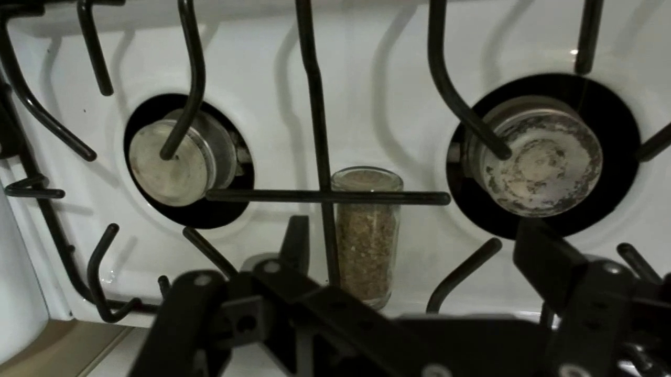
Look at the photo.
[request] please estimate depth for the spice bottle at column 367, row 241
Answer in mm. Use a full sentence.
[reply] The camera is separated from the spice bottle at column 367, row 241 by 223mm.
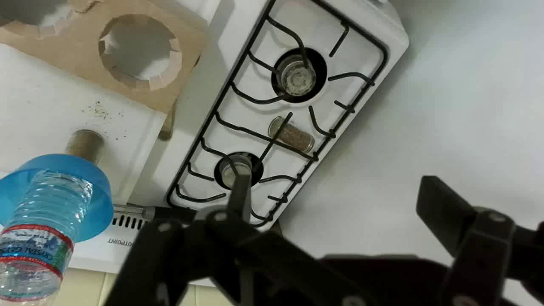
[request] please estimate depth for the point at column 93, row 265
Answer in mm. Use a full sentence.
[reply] The camera is separated from the point at column 93, row 265 by 606mm.
